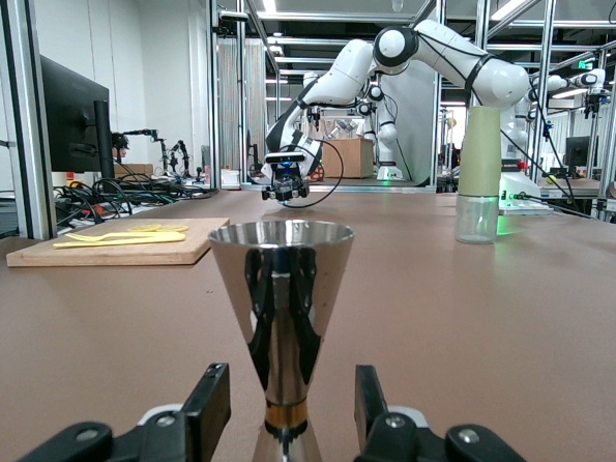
Of the spot at pixel x=364, y=393 and the spot at pixel x=423, y=243, the one nearer the lens is the spot at pixel x=364, y=393.
The scene depth at the spot at pixel x=59, y=309 is 37.8 centimeters.
The camera is separated from the spot at pixel x=9, y=18 by 59.8 centimeters.
For the spot at pixel x=478, y=311 versus the spot at pixel x=540, y=398, the deeper object is the spot at pixel x=478, y=311.
From the look of it, the spot at pixel x=30, y=335 is 32.2 centimeters from the camera.
